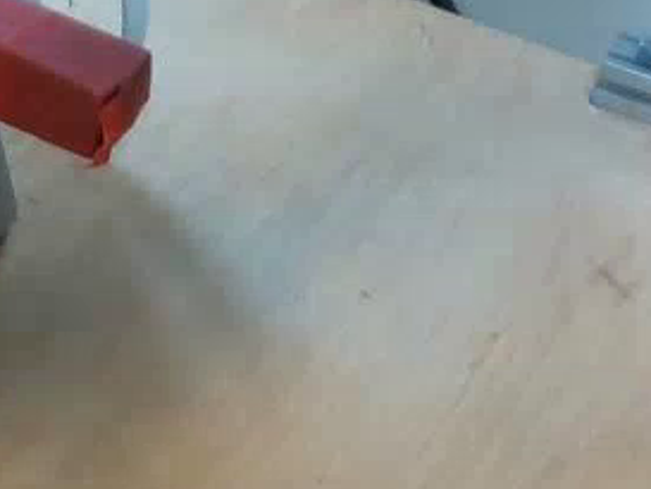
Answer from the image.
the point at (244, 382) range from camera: 44.0 centimeters
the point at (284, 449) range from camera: 42.1 centimeters
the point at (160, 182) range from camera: 51.5 centimeters
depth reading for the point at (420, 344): 47.3 centimeters
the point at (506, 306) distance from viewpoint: 50.0 centimeters
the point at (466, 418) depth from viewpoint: 44.9 centimeters
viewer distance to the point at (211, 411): 42.7 centimeters
